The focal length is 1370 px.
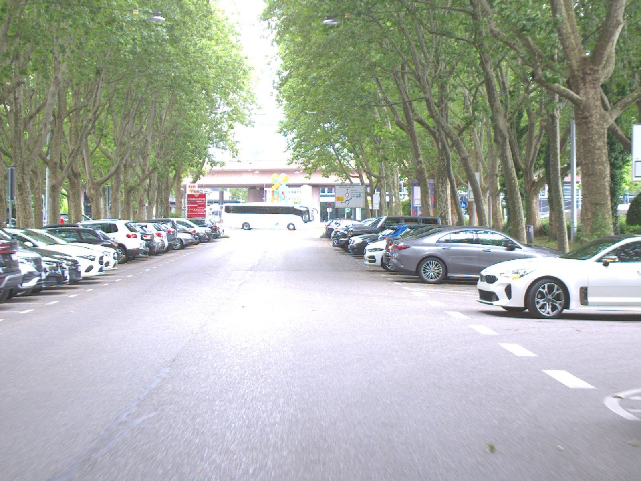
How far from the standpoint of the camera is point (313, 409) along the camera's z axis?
1110 cm

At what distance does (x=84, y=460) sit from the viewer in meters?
8.65

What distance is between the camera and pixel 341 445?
928cm

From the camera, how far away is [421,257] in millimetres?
33457

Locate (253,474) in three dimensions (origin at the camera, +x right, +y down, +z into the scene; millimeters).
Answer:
(-400, 1397, 8244)

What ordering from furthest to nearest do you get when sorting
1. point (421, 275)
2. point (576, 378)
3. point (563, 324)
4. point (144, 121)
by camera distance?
point (144, 121), point (421, 275), point (563, 324), point (576, 378)

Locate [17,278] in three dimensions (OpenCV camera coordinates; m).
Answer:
(-5.17, 0.64, 23.42)

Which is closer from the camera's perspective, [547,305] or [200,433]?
[200,433]

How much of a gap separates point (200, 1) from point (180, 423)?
59956mm

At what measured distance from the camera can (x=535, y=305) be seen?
2189 centimetres

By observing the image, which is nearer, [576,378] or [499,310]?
[576,378]

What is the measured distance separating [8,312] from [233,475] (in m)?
16.3

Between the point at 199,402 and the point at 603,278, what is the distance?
1206cm

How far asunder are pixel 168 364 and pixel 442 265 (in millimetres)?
19579

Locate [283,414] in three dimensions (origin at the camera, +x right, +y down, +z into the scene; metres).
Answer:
(-0.29, 1.35, 10.75)

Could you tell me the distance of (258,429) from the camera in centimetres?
1001

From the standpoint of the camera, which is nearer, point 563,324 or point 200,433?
point 200,433

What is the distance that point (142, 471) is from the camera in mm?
8288

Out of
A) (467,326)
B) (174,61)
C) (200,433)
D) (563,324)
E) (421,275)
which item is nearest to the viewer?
(200,433)

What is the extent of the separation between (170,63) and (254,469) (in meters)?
57.4

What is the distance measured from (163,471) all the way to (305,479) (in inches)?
34.2

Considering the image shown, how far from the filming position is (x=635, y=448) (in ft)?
30.5

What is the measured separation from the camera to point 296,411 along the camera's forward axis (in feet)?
35.8
